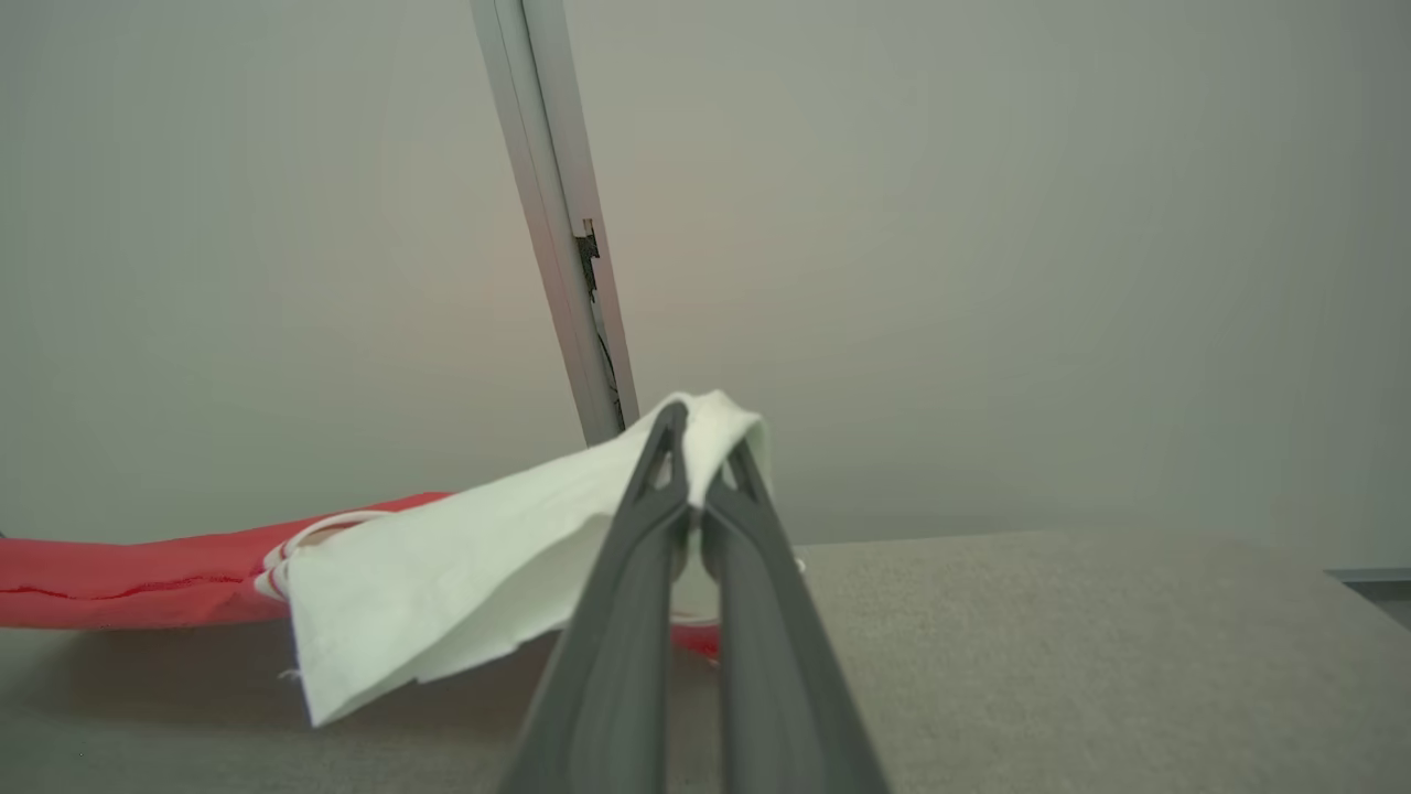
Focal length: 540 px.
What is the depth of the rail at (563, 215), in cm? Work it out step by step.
True span ≈ 6.7 cm
Edge pixels: (528, 223), (601, 208)
Span in the image = √((601 - 528)² + (223 - 208)²) = 75 px
Distance = focal length · true span / span in the image = 540 · 6.7 / 75 = 48.2 cm
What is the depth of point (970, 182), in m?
0.432
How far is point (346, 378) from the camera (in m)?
0.551
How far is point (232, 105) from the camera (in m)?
0.440
